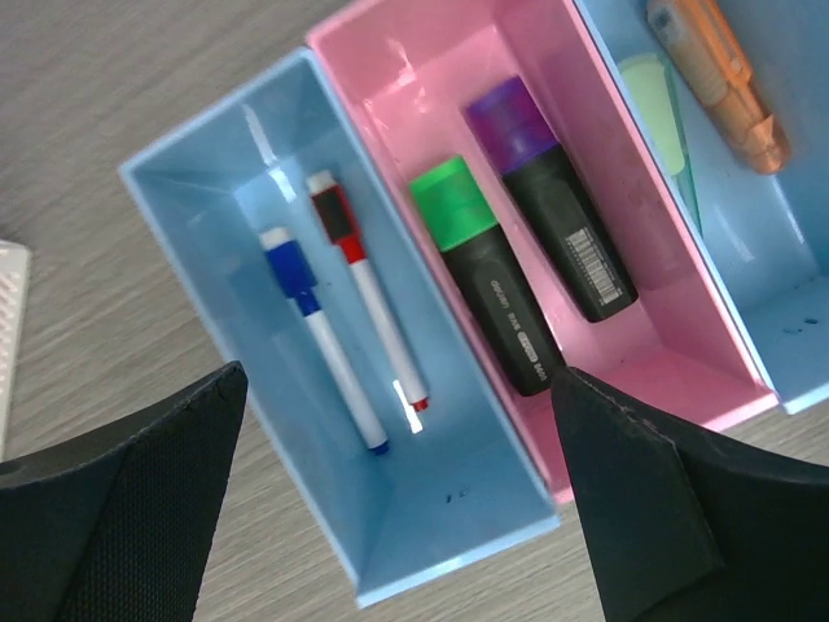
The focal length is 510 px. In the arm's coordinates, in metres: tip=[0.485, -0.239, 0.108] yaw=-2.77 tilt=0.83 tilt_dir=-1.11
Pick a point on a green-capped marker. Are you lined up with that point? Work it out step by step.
Green-capped marker: pixel (461, 223)
Going straight down, the gripper lands at: (422, 343)
Offset right in the picture ≈ 0.018 m
Offset up in the picture ≈ 0.052 m
Picture right, in the arm's axes = (cos(yaw), sin(yaw)) = (cos(-2.77), sin(-2.77)) = (-0.932, -0.363)
Picture up, in the arm's axes = (-sin(yaw), cos(yaw)) = (0.363, -0.932)
Move = offset right × picture right + offset up × picture up = 0.018 × (-0.932, -0.363) + 0.052 × (0.363, -0.932) = (0.002, -0.055) m
Target = tip + move = (0.485, -0.239) + (0.002, -0.055) = (0.487, -0.294) m
Length of the move = √(0.002² + (-0.055)²) = 0.055 m
Lined up (within 0.02 m)? 0.055 ≥ 0.02, so no
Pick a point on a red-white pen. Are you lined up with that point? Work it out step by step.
Red-white pen: pixel (329, 200)
Going straight down, the gripper lands at: (422, 343)
Offset right in the picture ≈ -0.039 m
Offset up in the picture ≈ 0.063 m
Picture right, in the arm's axes = (cos(yaw), sin(yaw)) = (cos(-2.77), sin(-2.77)) = (-0.932, -0.363)
Picture up, in the arm's axes = (-sin(yaw), cos(yaw)) = (0.363, -0.932)
Move = offset right × picture right + offset up × picture up = -0.039 × (-0.932, -0.363) + 0.063 × (0.363, -0.932) = (0.059, -0.045) m
Target = tip + move = (0.485, -0.239) + (0.059, -0.045) = (0.544, -0.284) m
Length of the move = √(0.059² + (-0.045)²) = 0.074 m
Lined up (within 0.02 m)? 0.074 ≥ 0.02, so no
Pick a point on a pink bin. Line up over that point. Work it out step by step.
Pink bin: pixel (407, 61)
Going straight down, the gripper lands at: (422, 343)
Offset right in the picture ≈ -0.005 m
Offset up in the picture ≈ 0.118 m
Picture right, in the arm's axes = (cos(yaw), sin(yaw)) = (cos(-2.77), sin(-2.77)) = (-0.932, -0.363)
Picture up, in the arm's axes = (-sin(yaw), cos(yaw)) = (0.363, -0.932)
Move = offset right × picture right + offset up × picture up = -0.005 × (-0.932, -0.363) + 0.118 × (0.363, -0.932) = (0.047, -0.108) m
Target = tip + move = (0.485, -0.239) + (0.047, -0.108) = (0.532, -0.347) m
Length of the move = √(0.047² + (-0.108)²) = 0.118 m
Lined up to begin with (within 0.02 m)? 0.118 ≥ 0.02, so no
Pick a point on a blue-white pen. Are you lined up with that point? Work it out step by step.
Blue-white pen: pixel (294, 277)
Going straight down, the gripper lands at: (422, 343)
Offset right in the picture ≈ -0.056 m
Offset up in the picture ≈ 0.029 m
Picture right, in the arm's axes = (cos(yaw), sin(yaw)) = (cos(-2.77), sin(-2.77)) = (-0.932, -0.363)
Picture up, in the arm's axes = (-sin(yaw), cos(yaw)) = (0.363, -0.932)
Move = offset right × picture right + offset up × picture up = -0.056 × (-0.932, -0.363) + 0.029 × (0.363, -0.932) = (0.063, -0.007) m
Target = tip + move = (0.485, -0.239) + (0.063, -0.007) = (0.548, -0.246) m
Length of the move = √(0.063² + (-0.007)²) = 0.063 m
Lined up (within 0.02 m)? 0.063 ≥ 0.02, so no
